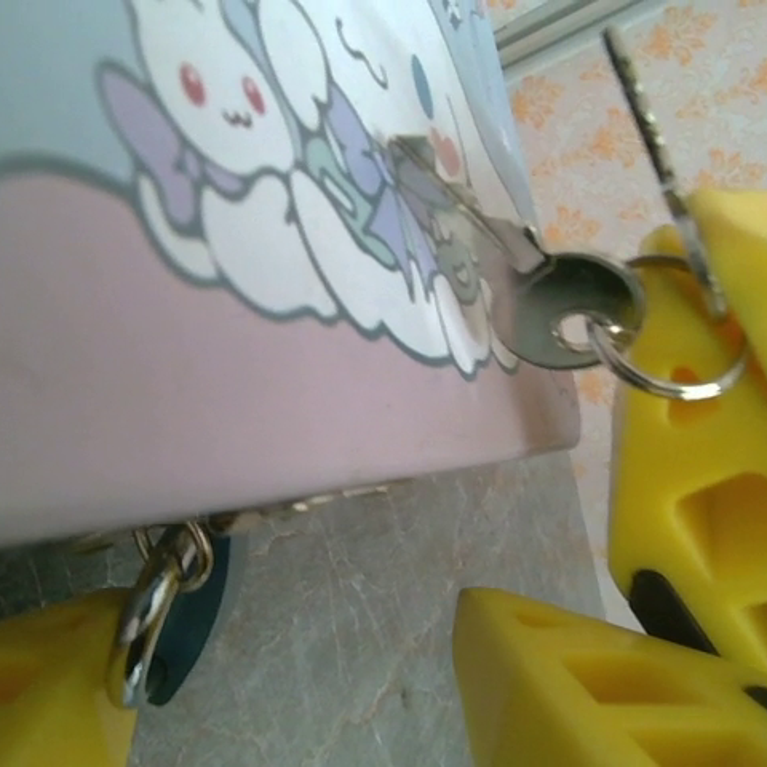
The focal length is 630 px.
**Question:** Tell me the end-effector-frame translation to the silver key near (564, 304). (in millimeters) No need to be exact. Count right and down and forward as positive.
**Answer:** [28, -50, -4]

